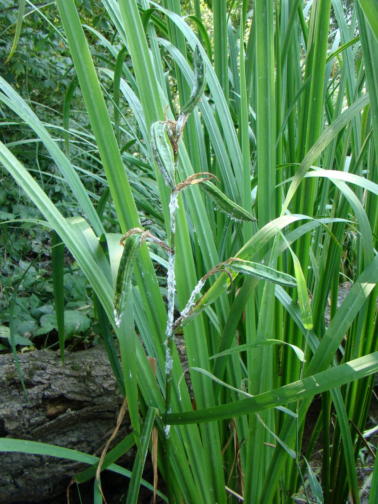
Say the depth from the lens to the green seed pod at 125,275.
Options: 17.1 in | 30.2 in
17.1 in
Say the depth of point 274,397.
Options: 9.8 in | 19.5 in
19.5 in
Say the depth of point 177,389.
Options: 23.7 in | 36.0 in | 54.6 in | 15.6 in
23.7 in
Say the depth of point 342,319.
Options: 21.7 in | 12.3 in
21.7 in
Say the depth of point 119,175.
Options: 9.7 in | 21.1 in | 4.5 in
21.1 in
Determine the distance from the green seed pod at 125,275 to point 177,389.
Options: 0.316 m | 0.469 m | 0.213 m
0.213 m
